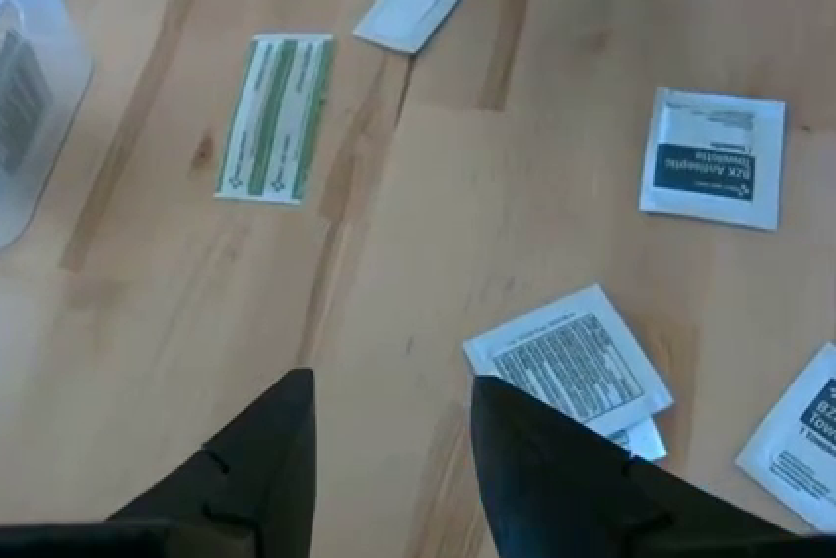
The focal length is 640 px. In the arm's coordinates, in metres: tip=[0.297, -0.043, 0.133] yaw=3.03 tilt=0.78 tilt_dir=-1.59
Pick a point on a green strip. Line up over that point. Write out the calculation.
Green strip: pixel (269, 115)
Where the gripper would land: (405, 492)
Offset right in the picture ≈ -0.055 m
Offset up in the picture ≈ 0.165 m
Picture right, in the arm's axes = (cos(yaw), sin(yaw)) = (cos(3.03), sin(3.03)) = (-0.994, 0.111)
Picture up, in the arm's axes = (-sin(yaw), cos(yaw)) = (-0.111, -0.994)
Move = offset right · picture right + offset up · picture up = -0.055 · (-0.994, 0.111) + 0.165 · (-0.111, -0.994) = (0.036, -0.170) m
Goal = tip + move = (0.297, -0.043) + (0.036, -0.170) = (0.333, -0.213) m
Distance to move = √(0.036² + (-0.170)²) = 0.174 m
Already lined up (within 0.02 m)? 0.174 ≥ 0.02, so no
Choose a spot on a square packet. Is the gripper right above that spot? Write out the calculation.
Square packet: pixel (716, 133)
Where the gripper would land: (405, 492)
Offset right in the picture ≈ 0.131 m
Offset up in the picture ≈ 0.134 m
Picture right, in the arm's axes = (cos(yaw), sin(yaw)) = (cos(3.03), sin(3.03)) = (-0.994, 0.111)
Picture up, in the arm's axes = (-sin(yaw), cos(yaw)) = (-0.111, -0.994)
Move = offset right · picture right + offset up · picture up = 0.131 · (-0.994, 0.111) + 0.134 · (-0.111, -0.994) = (-0.145, -0.119) m
Goal = tip + move = (0.297, -0.043) + (-0.145, -0.119) = (0.152, -0.162) m
Distance to move = √((-0.145)² + (-0.119)²) = 0.188 m
Lined up (within 0.02 m)? 0.188 ≥ 0.02, so no
